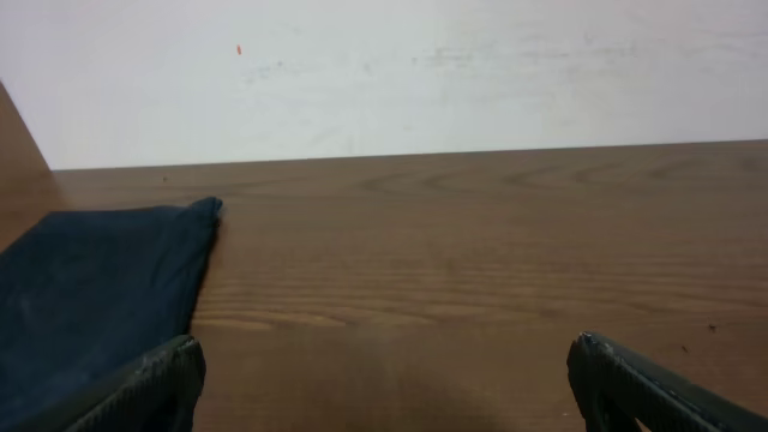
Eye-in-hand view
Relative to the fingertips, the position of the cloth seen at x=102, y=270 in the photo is higher.
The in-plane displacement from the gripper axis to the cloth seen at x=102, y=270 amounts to 27.4 cm left and 13.8 cm down.
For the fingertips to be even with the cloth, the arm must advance 23.9 cm.
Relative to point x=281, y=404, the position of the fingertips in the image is higher.
